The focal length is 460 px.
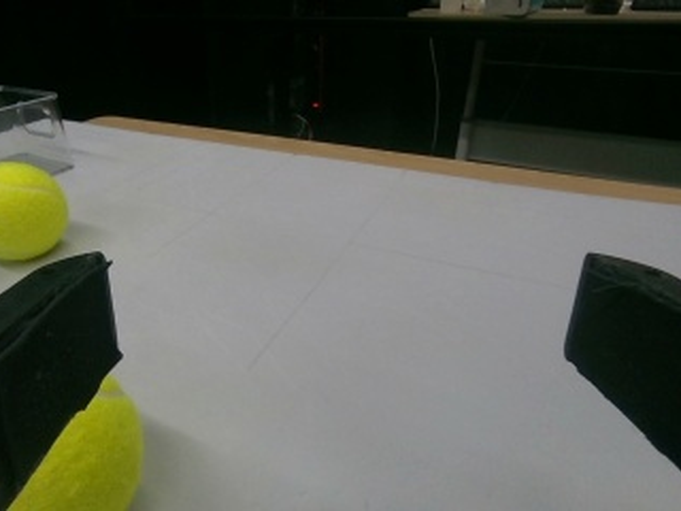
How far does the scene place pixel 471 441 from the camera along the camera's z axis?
19.9cm

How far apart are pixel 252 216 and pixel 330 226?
0.213ft

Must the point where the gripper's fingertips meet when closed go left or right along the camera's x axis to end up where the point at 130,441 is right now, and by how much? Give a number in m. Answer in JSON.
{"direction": "left", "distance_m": 0.069}

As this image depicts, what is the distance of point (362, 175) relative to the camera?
17.26 inches

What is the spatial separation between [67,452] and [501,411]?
0.571 ft

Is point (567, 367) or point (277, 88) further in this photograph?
point (277, 88)

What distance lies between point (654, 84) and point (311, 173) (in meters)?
1.349

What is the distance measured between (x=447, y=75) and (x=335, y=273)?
142.4 centimetres

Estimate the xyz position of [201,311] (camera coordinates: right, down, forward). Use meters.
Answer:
(-0.081, 0.033, 0.262)

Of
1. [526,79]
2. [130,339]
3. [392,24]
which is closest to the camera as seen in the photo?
[130,339]

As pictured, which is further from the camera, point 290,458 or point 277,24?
point 277,24

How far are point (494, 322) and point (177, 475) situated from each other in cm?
18.2

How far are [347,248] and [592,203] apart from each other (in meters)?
0.223

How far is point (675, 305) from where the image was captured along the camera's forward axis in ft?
0.239

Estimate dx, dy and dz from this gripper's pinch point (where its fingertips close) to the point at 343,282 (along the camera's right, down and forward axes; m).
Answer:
(0.002, 0.010, 0.180)

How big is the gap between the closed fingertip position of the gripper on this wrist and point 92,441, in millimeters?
91

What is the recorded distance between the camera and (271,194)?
1.316 ft

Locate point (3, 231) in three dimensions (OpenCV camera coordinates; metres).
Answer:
(-0.212, -0.016, 0.273)

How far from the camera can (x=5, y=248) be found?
27.9cm

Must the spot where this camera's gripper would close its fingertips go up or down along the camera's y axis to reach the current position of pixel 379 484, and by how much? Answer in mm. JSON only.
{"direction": "down", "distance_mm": 82}

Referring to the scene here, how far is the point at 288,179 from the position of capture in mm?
429

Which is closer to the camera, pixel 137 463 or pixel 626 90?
pixel 137 463

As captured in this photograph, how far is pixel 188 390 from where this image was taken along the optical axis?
21.3 cm

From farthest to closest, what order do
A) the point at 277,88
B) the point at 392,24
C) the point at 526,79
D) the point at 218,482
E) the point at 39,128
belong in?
the point at 277,88, the point at 526,79, the point at 392,24, the point at 39,128, the point at 218,482

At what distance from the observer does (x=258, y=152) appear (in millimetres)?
492

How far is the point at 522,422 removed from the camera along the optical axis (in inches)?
8.22

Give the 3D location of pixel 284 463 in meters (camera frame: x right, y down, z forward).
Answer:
(-0.023, 0.084, 0.185)
